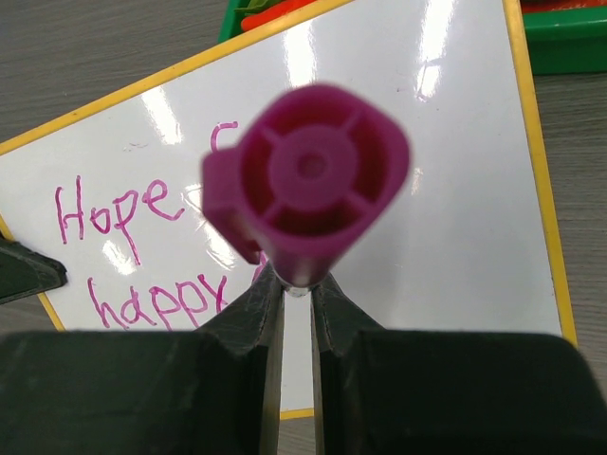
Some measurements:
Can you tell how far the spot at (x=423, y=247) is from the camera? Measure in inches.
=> ~7.0 inches
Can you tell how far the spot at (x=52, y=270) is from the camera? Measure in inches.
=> ~8.8 inches
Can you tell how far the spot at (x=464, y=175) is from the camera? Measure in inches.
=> ~6.5 inches
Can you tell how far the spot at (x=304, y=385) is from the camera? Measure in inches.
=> ~8.6 inches
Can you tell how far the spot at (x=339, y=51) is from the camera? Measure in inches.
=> ~6.3 inches
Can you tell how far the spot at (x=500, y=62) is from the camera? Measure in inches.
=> ~5.9 inches
